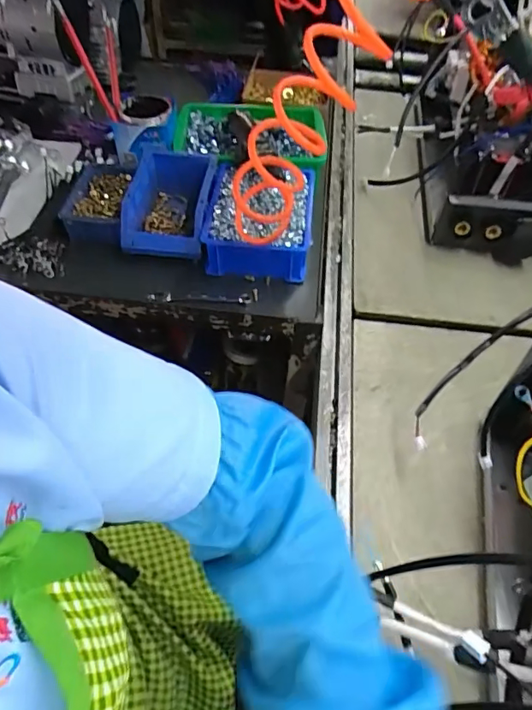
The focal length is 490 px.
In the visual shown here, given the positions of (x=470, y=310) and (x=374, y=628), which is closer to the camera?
(x=374, y=628)

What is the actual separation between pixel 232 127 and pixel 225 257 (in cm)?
31.6

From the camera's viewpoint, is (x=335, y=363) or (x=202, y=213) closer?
(x=335, y=363)

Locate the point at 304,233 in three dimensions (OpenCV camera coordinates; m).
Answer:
(0.054, -0.173, 0.696)

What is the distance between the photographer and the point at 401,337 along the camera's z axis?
2.216ft

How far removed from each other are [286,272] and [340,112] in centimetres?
56.2

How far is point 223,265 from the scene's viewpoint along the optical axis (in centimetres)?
68.7

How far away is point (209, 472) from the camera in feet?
0.953

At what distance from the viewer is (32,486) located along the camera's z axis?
0.676ft

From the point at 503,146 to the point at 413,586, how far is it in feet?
2.121

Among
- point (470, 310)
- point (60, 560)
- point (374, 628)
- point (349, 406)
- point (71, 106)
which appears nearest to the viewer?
point (60, 560)

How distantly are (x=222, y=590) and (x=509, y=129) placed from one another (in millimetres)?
781

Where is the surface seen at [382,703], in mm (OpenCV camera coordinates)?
(59, 177, 249)

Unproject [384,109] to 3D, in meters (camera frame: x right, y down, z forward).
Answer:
(0.246, -0.508, 1.012)

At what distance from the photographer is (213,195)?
0.720 m

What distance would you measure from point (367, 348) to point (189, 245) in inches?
11.20

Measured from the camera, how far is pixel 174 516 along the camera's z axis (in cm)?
29.9

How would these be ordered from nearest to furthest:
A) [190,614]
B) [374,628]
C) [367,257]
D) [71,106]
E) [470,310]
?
[374,628] → [190,614] → [470,310] → [367,257] → [71,106]

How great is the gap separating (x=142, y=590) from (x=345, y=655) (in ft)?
1.073

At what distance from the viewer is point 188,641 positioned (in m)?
0.530

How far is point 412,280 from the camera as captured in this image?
0.739 meters

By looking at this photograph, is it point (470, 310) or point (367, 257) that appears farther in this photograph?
point (367, 257)

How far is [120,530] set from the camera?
57.9cm
